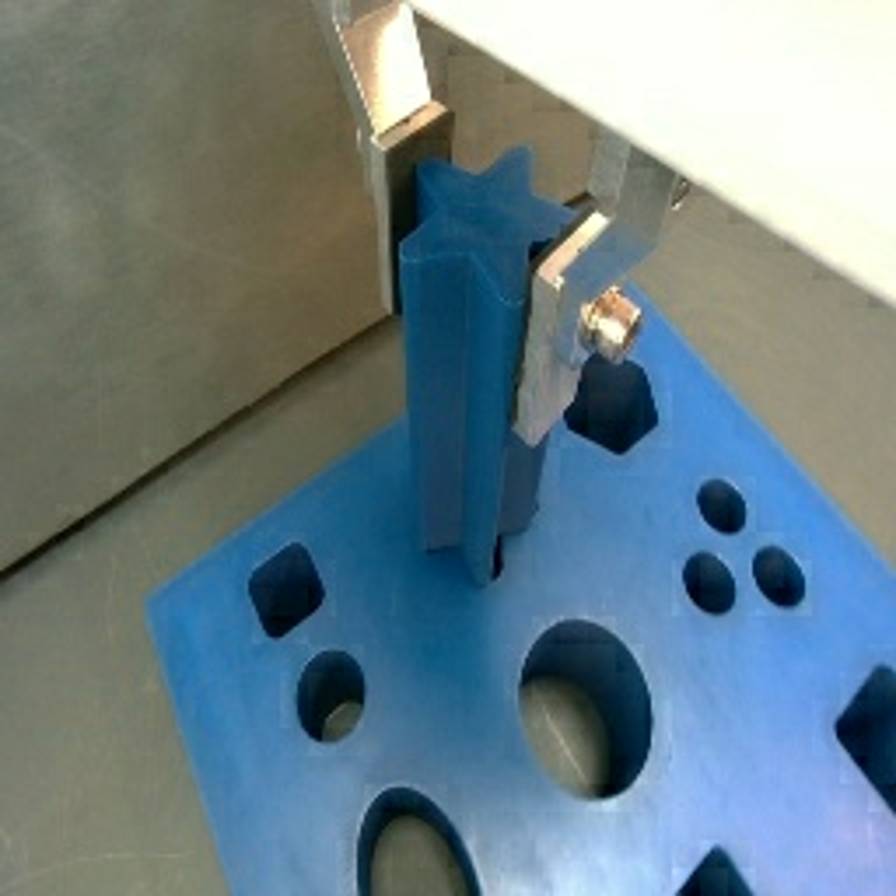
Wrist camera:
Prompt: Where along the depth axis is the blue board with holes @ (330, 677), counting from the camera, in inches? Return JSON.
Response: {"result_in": 7.8}

